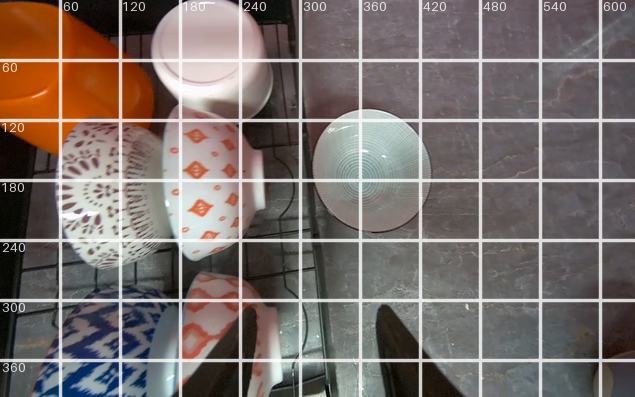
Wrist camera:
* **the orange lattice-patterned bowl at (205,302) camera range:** 6 in.
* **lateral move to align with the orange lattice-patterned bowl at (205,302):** Left: 3 in.
